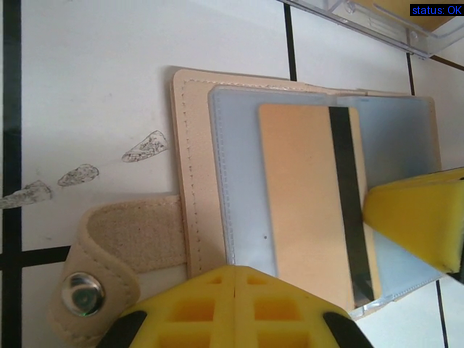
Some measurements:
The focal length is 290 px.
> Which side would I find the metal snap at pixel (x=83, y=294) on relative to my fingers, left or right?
Confirmed: left.
